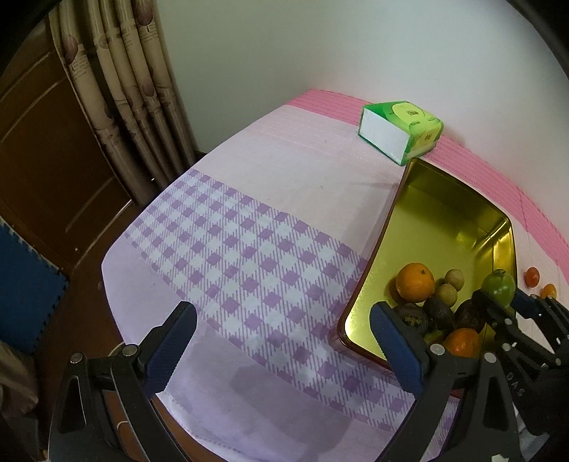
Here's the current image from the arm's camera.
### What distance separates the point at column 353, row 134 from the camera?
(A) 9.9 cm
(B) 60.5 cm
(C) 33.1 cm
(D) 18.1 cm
C

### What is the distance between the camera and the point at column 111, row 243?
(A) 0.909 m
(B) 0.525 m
A

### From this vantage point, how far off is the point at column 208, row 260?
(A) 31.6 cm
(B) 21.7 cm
B

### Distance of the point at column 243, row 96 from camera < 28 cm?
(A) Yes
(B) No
B

